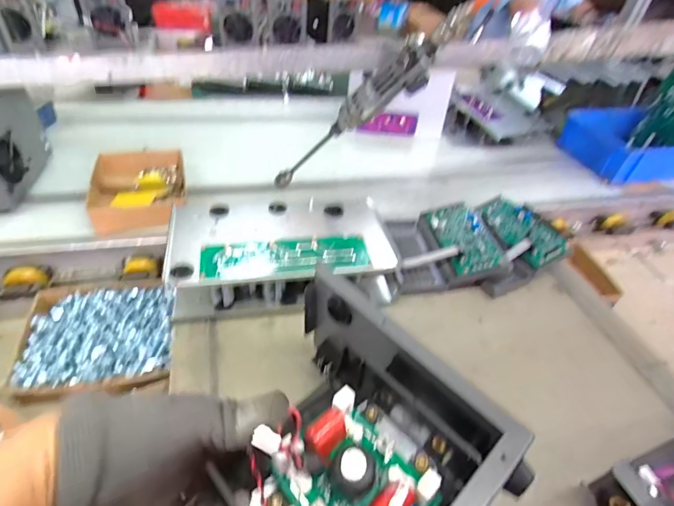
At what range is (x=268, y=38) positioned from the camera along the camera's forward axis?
1.252 meters

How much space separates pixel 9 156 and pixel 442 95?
2.641 ft

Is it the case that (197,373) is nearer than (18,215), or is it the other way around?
(197,373)

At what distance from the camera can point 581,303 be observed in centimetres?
57.8

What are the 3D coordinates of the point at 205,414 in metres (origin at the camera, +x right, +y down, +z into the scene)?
(-0.073, 0.089, 0.216)

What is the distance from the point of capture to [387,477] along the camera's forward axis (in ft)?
0.852

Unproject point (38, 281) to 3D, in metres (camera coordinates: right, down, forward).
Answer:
(-0.414, 0.040, 0.542)

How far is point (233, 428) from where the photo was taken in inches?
8.59

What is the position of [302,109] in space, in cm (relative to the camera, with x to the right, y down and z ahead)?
(-8.9, -36.7, 100.2)

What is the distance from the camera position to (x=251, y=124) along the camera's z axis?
0.985 m

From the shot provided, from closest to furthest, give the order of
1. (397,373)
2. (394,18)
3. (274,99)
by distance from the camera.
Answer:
(397,373) → (274,99) → (394,18)

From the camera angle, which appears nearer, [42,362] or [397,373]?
[397,373]

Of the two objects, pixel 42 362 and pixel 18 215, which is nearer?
pixel 42 362

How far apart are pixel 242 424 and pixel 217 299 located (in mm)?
279

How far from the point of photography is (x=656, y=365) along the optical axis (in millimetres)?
508

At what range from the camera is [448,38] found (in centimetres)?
40.7

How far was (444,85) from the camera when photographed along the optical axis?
0.856 meters

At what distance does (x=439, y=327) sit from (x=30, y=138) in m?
0.708

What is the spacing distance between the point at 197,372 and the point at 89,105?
2.392 ft

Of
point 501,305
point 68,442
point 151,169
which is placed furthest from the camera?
point 151,169

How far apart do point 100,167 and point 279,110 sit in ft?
1.562

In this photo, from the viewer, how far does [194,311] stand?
0.481 metres
